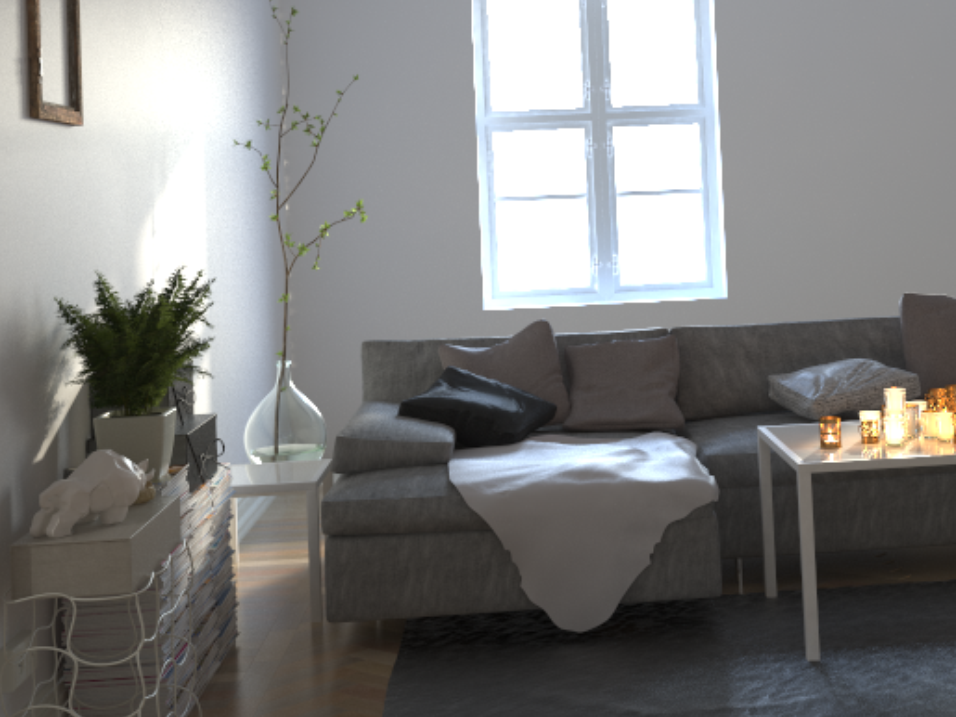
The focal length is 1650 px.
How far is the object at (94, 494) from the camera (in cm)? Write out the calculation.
Edges: (33, 537), (131, 461)
Physical size ≈ 26.0 cm
Size in the image = sqrt((131 - 33)^2 + (537 - 461)^2) = 124 px
Distance = focal length * physical size / size in the image = 1650 * 26.0 / 124 = 346.0 cm
